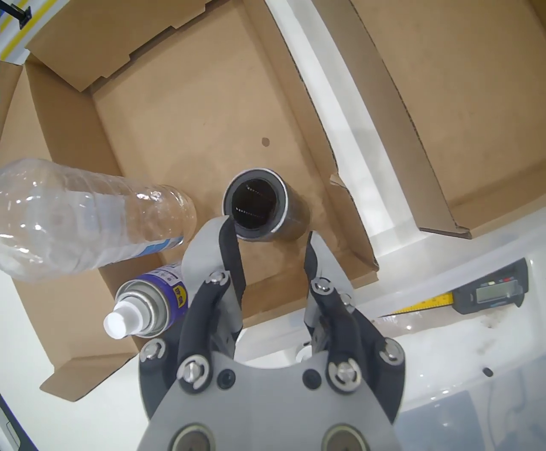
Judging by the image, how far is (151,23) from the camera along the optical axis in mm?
183

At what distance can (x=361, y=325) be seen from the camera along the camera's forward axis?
81 mm

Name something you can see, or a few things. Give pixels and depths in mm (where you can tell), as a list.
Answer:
- digital caliper (485, 294): 172 mm
- dark metal sleeve (292, 215)

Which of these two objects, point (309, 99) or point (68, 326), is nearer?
point (309, 99)

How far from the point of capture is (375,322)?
207mm

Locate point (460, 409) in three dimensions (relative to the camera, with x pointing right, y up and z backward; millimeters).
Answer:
(219, -199, -202)

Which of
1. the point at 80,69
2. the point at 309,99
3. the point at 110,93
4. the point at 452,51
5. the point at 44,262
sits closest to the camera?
the point at 44,262

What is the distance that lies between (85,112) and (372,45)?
28.5 cm

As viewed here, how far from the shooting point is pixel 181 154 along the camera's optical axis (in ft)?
0.711

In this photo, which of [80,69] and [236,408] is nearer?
[236,408]

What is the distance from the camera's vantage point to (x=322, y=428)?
0.160 ft

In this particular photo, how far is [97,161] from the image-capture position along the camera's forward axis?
20.8 cm

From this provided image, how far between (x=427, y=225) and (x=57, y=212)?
248 millimetres

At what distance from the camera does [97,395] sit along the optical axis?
284mm

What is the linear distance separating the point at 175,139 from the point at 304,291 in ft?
0.665

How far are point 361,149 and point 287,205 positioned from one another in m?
0.116

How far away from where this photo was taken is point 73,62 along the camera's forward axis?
187 millimetres

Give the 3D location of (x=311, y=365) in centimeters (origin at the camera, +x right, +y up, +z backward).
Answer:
(1.3, -4.1, -6.3)
